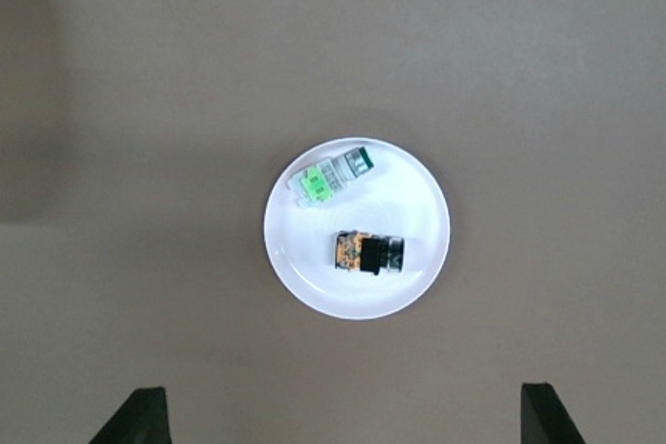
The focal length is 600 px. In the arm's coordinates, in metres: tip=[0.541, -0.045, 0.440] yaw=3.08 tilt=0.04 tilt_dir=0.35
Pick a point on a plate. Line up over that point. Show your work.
Plate: pixel (396, 200)
Going straight down, the gripper lands at: (385, 180)
Error right in the picture ~ 0.010 m
Error up in the picture ~ -0.020 m
Picture right, in the arm's axes = (cos(yaw), sin(yaw)) = (cos(3.08), sin(3.08)) = (-0.998, 0.062)
Picture up, in the arm's axes = (-sin(yaw), cos(yaw)) = (-0.062, -0.998)
Move = error right * picture right + error up * picture up = 0.010 * (-0.998, 0.062) + (-0.020) * (-0.062, -0.998) = (-0.009, 0.021) m
New position = tip + move = (0.541, -0.045) + (-0.009, 0.021) = (0.532, -0.024) m
Distance to move = sqrt((-0.009)**2 + 0.021**2) = 0.023 m
Lined up before the move (within 0.02 m)? 0.023 >= 0.02, so no
